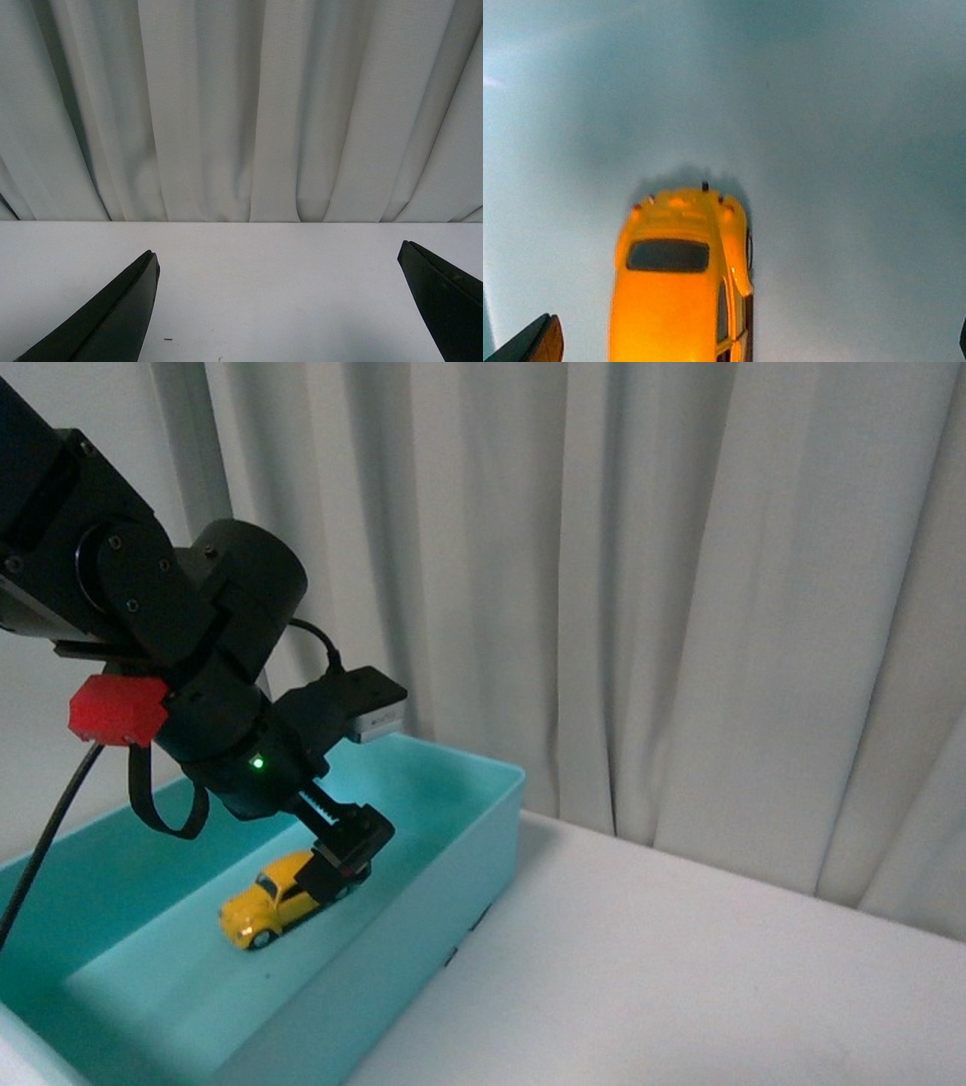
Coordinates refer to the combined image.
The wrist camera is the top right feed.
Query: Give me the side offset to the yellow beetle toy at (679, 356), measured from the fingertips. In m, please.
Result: left by 0.017
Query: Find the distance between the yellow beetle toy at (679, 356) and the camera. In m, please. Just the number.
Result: 0.144
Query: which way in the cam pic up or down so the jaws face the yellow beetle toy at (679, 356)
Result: down
